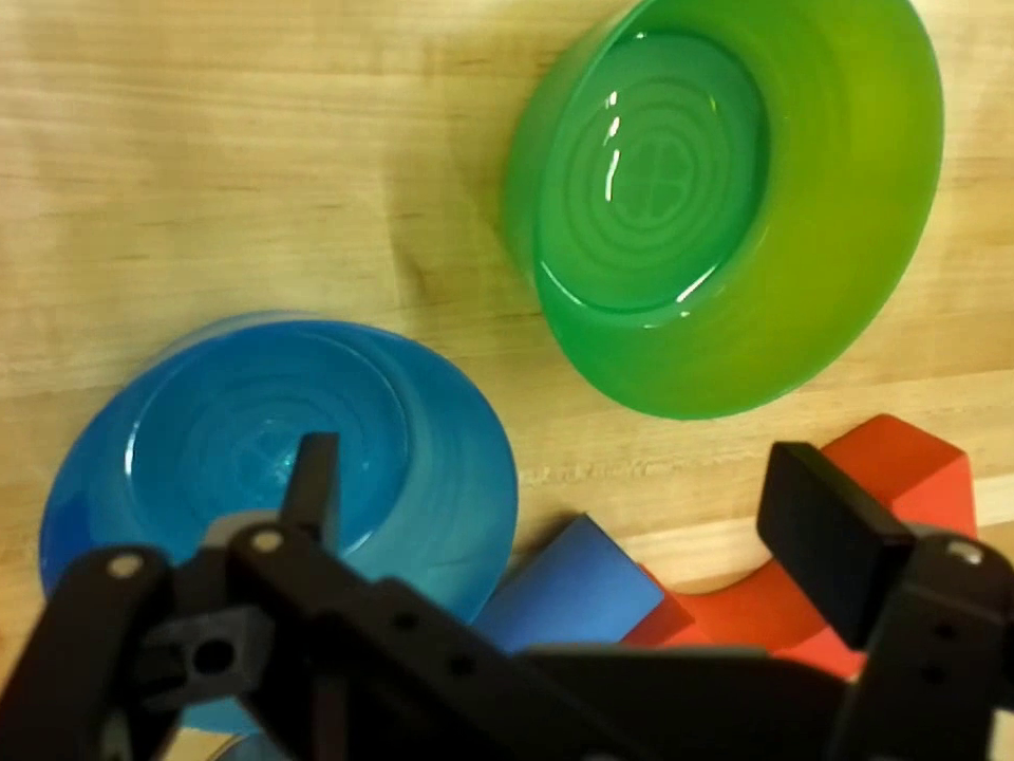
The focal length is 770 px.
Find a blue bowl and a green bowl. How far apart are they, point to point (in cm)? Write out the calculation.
Blue bowl: pixel (179, 461), depth ≈ 22.2 cm
Green bowl: pixel (728, 149), depth ≈ 23.8 cm
Difference in the image plane ≈ 18.9 cm
Depth difference = 23.8 − 22.2 = 1.6 cm
Distance = √(difference in the image plane² + depth difference²) = √(18.9² + 1.6²) = 19.0 cm
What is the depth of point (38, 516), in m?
0.223
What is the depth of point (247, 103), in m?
0.198
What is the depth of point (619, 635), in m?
0.250
